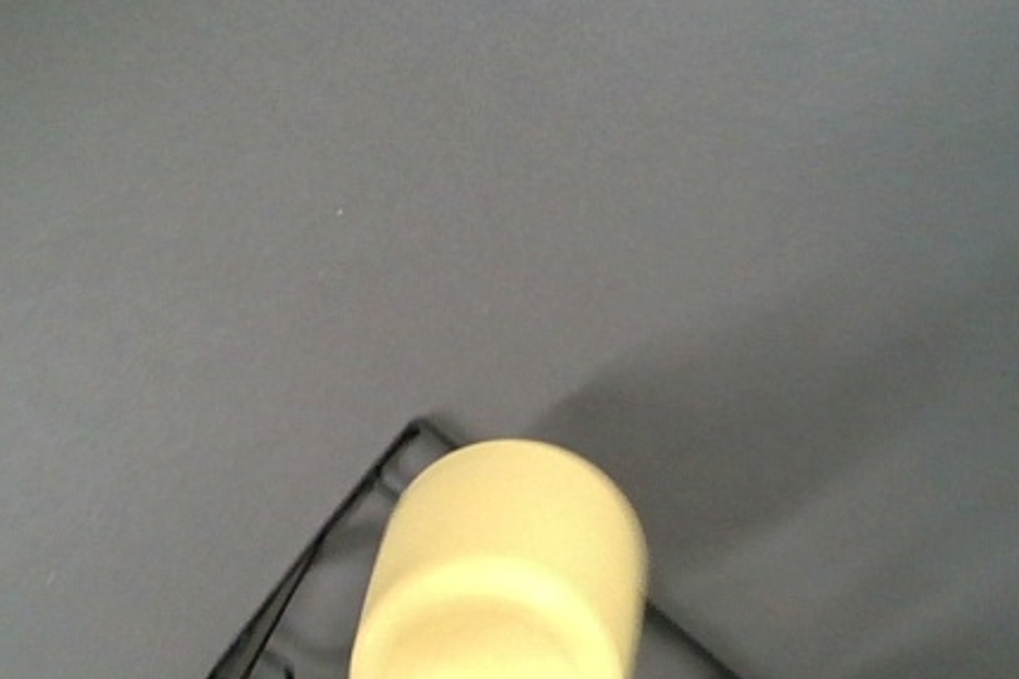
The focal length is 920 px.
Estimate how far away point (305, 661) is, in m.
0.354
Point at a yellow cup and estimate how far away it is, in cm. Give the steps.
Location: (504, 601)
Opposite edges: (364, 604), (632, 655)
Apparent size = √((632 − 364)² + (655 − 604)²) = 273 px
Actual size ≈ 5.9 cm
Distance from the camera = focal length × actual size / apparent size = 920 × 5.9 / 273 = 19.9 cm
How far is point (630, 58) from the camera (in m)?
0.311
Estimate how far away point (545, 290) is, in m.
0.326
